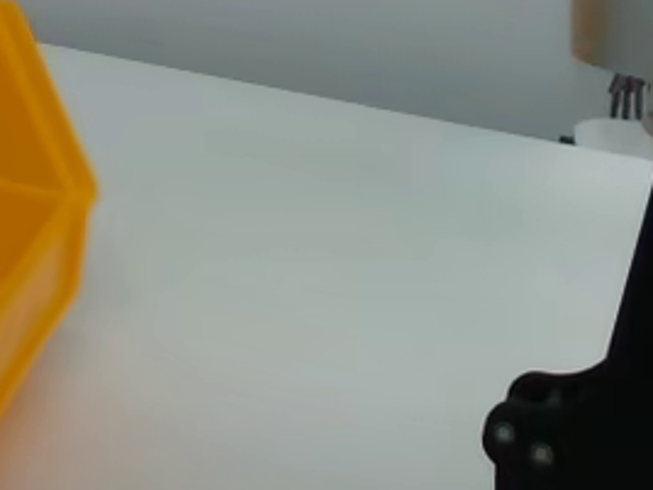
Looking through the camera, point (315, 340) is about 22 inches away.
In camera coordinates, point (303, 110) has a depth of 31 inches.
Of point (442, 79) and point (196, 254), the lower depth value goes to point (196, 254).
